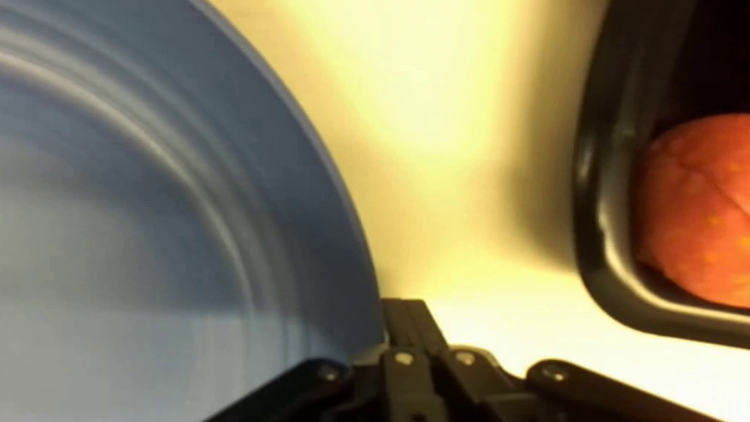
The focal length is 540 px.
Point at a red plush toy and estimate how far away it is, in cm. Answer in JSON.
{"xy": [702, 178], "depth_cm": 13.3}
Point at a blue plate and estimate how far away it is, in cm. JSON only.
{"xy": [99, 259], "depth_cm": 17.3}
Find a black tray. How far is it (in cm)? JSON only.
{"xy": [702, 56], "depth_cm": 15.8}
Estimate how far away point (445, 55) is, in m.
0.16
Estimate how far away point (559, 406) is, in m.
0.11
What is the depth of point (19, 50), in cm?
14.7
